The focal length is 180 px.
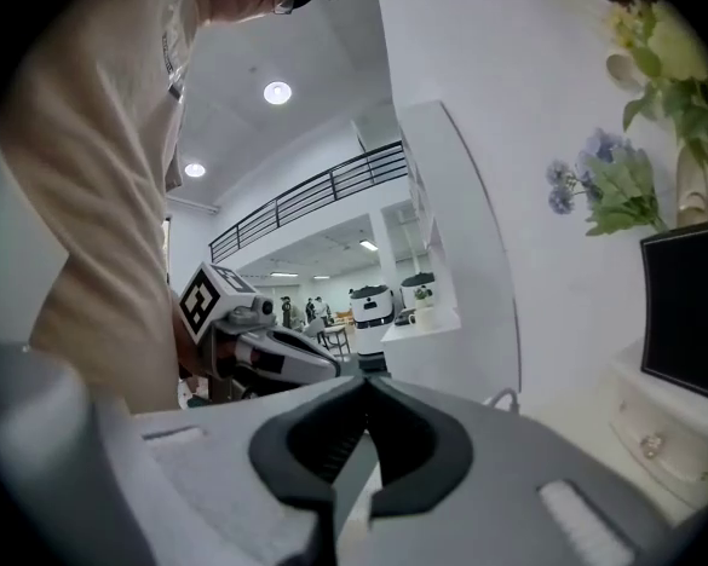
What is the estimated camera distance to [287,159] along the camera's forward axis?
4077 mm

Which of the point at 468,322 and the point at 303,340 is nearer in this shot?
the point at 303,340

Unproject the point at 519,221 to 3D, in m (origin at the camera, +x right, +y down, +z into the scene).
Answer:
(0.567, -0.217, 0.472)

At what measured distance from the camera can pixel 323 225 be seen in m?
3.630

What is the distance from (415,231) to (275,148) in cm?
422.0

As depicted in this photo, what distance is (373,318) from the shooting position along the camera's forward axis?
2.443 meters

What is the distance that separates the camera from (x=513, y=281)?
620 mm

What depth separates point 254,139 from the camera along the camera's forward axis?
11.840ft

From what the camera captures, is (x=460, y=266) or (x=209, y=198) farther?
(x=209, y=198)

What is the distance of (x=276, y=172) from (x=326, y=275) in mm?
3050

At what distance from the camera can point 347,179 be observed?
3455 mm

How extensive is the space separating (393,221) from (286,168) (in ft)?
9.913

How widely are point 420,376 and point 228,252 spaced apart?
5.921m

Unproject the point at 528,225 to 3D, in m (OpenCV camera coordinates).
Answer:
(0.552, -0.190, 0.425)

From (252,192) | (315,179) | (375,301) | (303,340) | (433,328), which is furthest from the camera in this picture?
(252,192)

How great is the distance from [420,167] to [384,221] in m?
2.462

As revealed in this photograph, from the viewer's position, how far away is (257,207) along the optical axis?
14.424 feet

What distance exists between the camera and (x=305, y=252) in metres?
4.603

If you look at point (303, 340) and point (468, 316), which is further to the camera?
point (468, 316)

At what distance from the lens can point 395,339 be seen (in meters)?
0.865

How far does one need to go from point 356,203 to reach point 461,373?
3.316 meters

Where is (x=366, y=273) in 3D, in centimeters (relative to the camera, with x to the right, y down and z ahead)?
(32.1, -24.3, 483.5)

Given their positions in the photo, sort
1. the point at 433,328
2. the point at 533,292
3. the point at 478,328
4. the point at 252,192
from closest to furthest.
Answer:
the point at 533,292 → the point at 478,328 → the point at 433,328 → the point at 252,192
